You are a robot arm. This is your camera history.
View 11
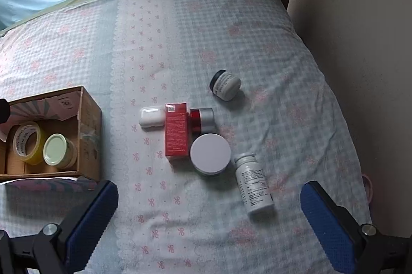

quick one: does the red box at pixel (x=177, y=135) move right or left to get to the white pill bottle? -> right
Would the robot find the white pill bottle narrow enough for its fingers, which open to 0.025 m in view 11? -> no
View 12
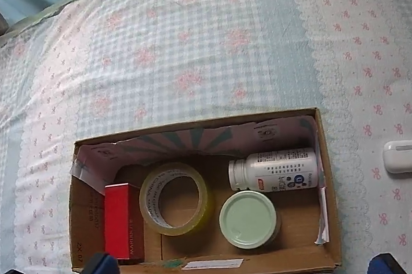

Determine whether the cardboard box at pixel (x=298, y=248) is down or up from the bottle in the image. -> down
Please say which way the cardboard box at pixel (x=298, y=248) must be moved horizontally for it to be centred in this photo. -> left
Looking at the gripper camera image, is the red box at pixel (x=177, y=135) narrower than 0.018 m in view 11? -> no
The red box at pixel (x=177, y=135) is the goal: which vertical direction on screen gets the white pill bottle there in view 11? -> up
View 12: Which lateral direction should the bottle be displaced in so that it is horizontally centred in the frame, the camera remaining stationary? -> left
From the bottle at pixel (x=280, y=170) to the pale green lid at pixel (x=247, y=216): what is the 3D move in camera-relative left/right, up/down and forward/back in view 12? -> left 0.04 m; down 0.05 m; forward 0.00 m
